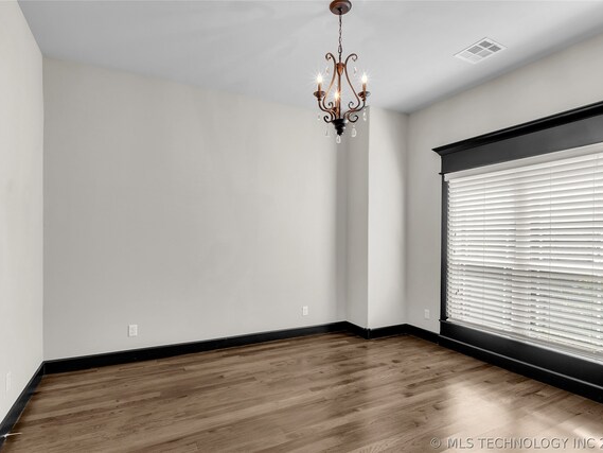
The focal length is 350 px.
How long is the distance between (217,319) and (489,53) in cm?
384

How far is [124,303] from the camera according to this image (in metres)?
3.58

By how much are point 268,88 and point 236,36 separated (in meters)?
1.07

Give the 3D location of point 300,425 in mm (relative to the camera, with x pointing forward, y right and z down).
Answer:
(2473, -9, 1395)

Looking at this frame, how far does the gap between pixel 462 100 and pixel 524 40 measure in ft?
3.63

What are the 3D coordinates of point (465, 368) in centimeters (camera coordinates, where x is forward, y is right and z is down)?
(359, 165, 143)

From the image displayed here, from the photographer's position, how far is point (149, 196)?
146 inches

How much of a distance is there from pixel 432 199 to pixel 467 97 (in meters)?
1.25

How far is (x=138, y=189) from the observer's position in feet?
12.0

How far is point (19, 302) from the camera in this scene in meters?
2.57

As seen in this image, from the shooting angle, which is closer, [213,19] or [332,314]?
[213,19]

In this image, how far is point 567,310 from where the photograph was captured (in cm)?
316

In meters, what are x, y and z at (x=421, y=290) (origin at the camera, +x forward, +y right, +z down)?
(4.69, 1.58, 0.84)

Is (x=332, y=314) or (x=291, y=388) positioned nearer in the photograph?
(x=291, y=388)

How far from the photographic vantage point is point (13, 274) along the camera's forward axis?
8.01 ft

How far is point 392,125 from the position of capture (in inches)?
189

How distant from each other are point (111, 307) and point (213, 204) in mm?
1485

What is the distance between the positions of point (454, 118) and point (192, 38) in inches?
119

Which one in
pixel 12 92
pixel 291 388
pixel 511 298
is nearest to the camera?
pixel 12 92

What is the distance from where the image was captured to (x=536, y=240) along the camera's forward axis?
3384mm

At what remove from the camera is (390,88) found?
4.05 metres

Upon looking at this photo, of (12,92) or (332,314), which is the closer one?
(12,92)

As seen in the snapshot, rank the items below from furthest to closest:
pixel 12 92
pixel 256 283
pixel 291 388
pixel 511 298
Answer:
1. pixel 256 283
2. pixel 511 298
3. pixel 291 388
4. pixel 12 92
